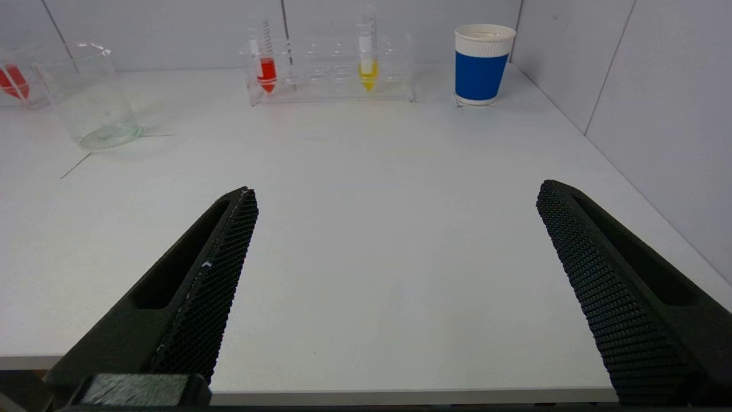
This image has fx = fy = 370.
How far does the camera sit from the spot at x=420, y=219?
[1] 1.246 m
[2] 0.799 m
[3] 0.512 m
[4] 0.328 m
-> [4]
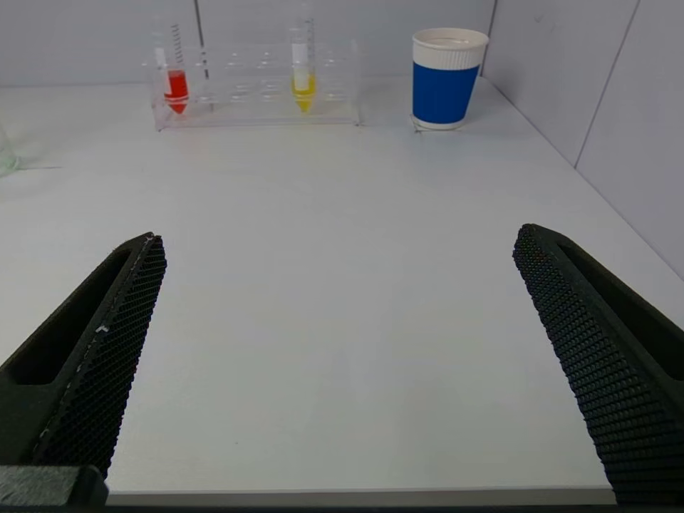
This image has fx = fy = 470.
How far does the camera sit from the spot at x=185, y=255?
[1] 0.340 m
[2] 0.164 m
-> [1]
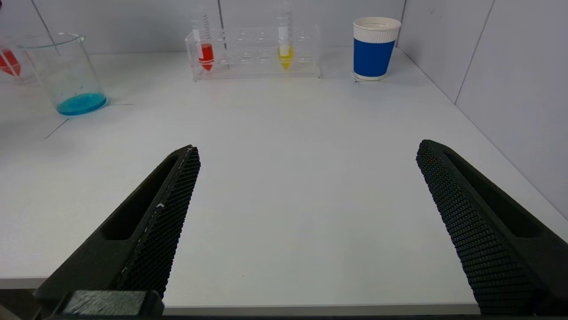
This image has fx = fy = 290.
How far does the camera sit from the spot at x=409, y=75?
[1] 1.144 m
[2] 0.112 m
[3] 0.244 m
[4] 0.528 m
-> [4]
